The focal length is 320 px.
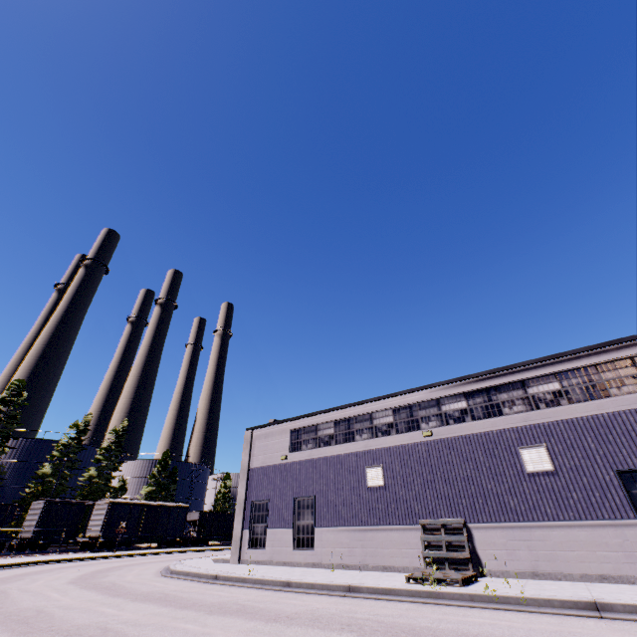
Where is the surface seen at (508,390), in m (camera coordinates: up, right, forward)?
(-3.35, 8.81, 14.80)

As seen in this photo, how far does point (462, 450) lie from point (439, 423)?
161 cm

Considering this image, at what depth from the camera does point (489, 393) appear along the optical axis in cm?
1522

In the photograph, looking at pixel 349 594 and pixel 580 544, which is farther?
pixel 580 544

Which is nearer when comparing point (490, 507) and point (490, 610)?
point (490, 610)

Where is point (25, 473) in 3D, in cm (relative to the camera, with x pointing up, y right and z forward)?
(-2115, -4006, 4353)

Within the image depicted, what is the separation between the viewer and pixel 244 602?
9.82 m

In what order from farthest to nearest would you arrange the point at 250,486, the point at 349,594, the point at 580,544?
the point at 250,486, the point at 580,544, the point at 349,594

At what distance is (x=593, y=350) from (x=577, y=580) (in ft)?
27.8

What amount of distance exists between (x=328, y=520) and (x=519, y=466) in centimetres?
973

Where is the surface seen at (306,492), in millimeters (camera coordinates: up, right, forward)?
(-10046, -720, 18422)

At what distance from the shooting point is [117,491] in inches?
1897

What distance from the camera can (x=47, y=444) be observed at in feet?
151

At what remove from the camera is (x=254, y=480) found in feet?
69.1

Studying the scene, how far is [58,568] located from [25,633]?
19.9 m

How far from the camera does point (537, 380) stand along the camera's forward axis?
46.9 ft

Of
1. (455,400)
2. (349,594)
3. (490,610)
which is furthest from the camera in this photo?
(455,400)

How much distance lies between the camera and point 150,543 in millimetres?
46375

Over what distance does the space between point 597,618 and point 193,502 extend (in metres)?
68.8

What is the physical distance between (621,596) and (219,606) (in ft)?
36.1

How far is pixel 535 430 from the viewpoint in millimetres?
13398

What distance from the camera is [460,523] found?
13289 millimetres
